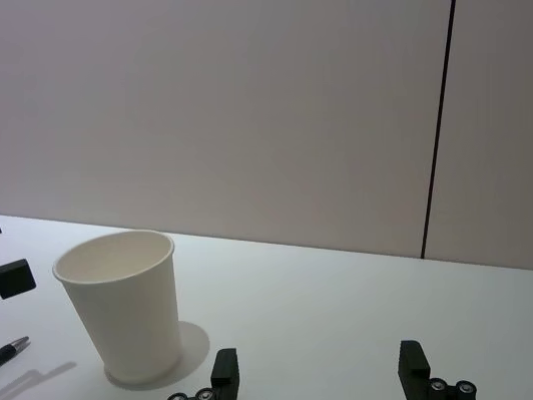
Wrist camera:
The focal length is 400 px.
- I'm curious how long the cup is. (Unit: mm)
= 128
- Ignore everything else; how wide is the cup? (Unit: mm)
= 74
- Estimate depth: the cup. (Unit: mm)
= 345
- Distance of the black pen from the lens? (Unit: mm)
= 368
